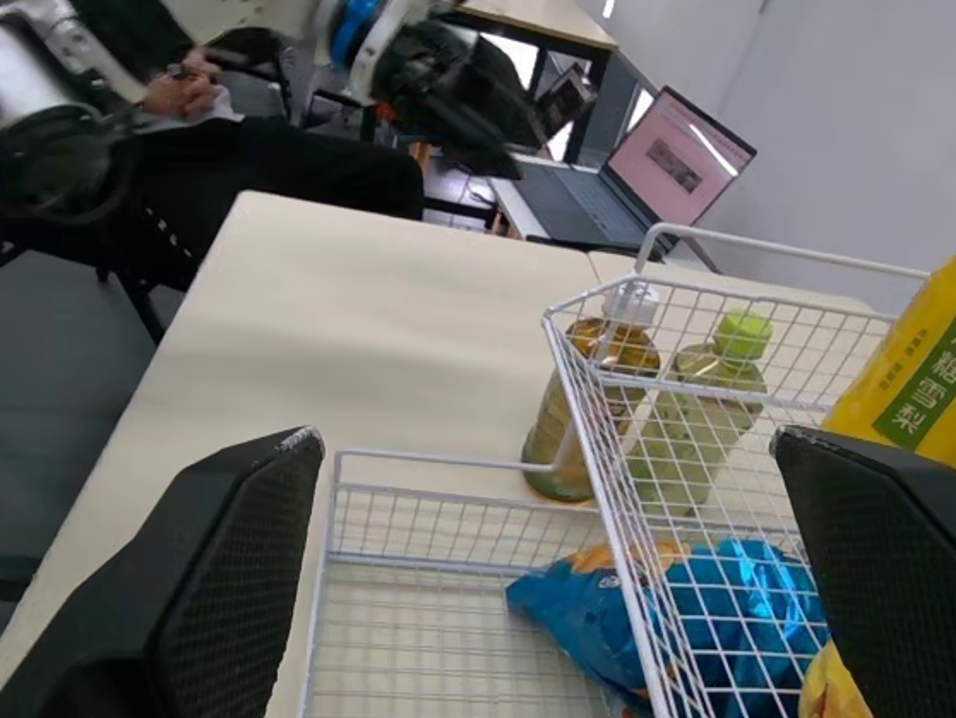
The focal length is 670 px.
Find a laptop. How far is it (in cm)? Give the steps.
Pixel: (675, 163)
Opposite edges: (545, 229), (727, 130)
Size in the image = sqrt((727 - 545)**2 + (229 - 130)**2) = 207 px
Real size ~ 35.3 cm
Distance from the camera = focal length * real size / size in the image = 670 * 35.3 / 207 = 114.3 cm
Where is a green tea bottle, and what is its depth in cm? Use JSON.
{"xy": [603, 338], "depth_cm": 29.4}
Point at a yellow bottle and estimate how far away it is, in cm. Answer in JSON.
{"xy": [953, 377], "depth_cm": 23.0}
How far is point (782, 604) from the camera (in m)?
0.276
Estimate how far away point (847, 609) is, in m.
0.084
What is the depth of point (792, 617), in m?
0.270
